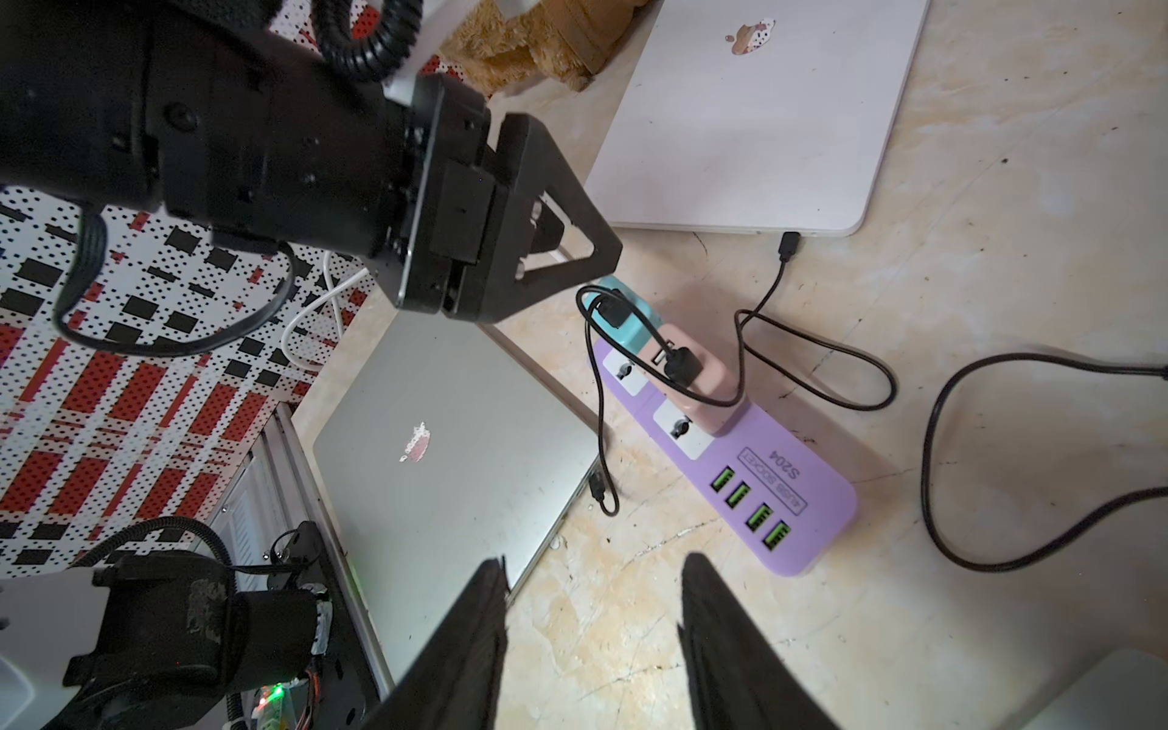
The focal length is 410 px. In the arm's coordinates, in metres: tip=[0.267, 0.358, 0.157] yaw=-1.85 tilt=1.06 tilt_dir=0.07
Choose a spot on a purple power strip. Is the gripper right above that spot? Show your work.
Purple power strip: pixel (792, 482)
Going straight down, the gripper lands at: (740, 597)
Gap right in the picture ≈ 0.037 m
Gap up in the picture ≈ 0.042 m
Picture right, in the arm's axes = (cos(yaw), sin(yaw)) = (cos(-1.85), sin(-1.85)) = (-0.276, -0.961)
Picture up, in the arm's axes = (-sin(yaw), cos(yaw)) = (0.961, -0.276)
Move = gap right · picture right + gap up · picture up = 0.037 · (-0.276, -0.961) + 0.042 · (0.961, -0.276) = (0.030, -0.047) m
Goal = tip + move = (0.267, 0.358) + (0.030, -0.047) = (0.297, 0.311) m
Distance to move = √(0.030² + (-0.047)²) = 0.056 m
Lined up (within 0.02 m)? 0.056 ≥ 0.02, so no
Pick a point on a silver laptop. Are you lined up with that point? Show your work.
Silver laptop: pixel (456, 457)
Going straight down, the gripper lands at: (740, 597)
Gap right in the picture ≈ -0.201 m
Gap up in the picture ≈ 0.089 m
Picture right, in the arm's axes = (cos(yaw), sin(yaw)) = (cos(-1.85), sin(-1.85)) = (-0.276, -0.961)
Picture up, in the arm's axes = (-sin(yaw), cos(yaw)) = (0.961, -0.276)
Move = gap right · picture right + gap up · picture up = -0.201 · (-0.276, -0.961) + 0.089 · (0.961, -0.276) = (0.141, 0.169) m
Goal = tip + move = (0.267, 0.358) + (0.141, 0.169) = (0.408, 0.527) m
Distance to move = √(0.141² + 0.169²) = 0.220 m
Lined up (within 0.02 m)? 0.220 ≥ 0.02, so no
